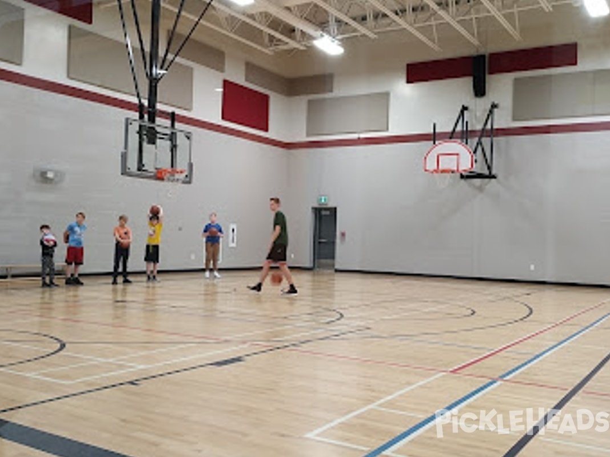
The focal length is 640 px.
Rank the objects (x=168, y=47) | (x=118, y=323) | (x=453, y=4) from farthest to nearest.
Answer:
(x=453, y=4), (x=168, y=47), (x=118, y=323)

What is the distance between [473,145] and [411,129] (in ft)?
6.79

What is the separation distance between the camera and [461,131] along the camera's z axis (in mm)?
19736

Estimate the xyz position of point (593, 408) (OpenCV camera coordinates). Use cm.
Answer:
(193, 121, 432)

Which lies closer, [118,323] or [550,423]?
[550,423]

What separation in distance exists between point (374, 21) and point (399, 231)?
6531 mm

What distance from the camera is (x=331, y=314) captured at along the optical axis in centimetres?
938

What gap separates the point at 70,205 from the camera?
1529cm

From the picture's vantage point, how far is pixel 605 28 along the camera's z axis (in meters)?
17.6

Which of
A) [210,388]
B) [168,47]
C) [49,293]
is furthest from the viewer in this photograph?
[168,47]

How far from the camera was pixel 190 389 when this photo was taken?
180 inches

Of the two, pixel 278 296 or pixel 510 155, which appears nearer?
pixel 278 296

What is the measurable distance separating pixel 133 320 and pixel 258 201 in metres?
13.7

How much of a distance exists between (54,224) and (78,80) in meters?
3.59

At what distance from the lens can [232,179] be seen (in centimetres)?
2055

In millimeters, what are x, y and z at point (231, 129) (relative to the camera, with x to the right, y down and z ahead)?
(-2354, -3164, 20409)

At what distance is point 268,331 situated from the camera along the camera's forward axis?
750 centimetres

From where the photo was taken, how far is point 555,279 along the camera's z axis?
1822 cm

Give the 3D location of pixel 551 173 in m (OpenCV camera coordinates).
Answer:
(7.06, -1.58, 18.41)

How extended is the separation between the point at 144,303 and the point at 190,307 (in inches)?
35.7

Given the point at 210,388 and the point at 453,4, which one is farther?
the point at 453,4

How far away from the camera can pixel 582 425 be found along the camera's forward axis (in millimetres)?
3870

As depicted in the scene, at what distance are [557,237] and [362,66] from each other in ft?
27.1
